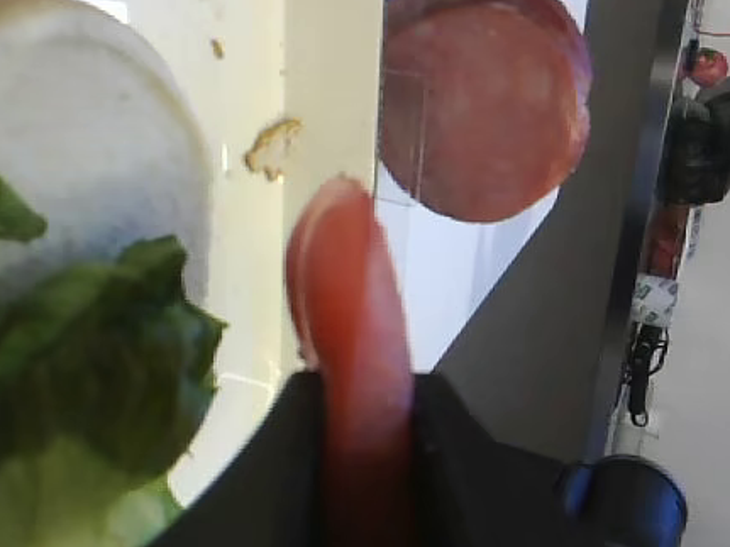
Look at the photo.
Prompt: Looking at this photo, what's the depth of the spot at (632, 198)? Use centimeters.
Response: Depth: 132.8 cm.

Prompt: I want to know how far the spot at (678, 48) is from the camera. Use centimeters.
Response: 123.2 cm from the camera.

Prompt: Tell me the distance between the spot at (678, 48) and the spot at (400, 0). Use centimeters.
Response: Looks like 113.2 cm.

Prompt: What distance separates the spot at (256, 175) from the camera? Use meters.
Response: The depth is 0.213 m.

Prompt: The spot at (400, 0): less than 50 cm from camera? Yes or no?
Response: yes

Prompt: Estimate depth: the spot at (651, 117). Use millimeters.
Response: It's about 1277 mm away.

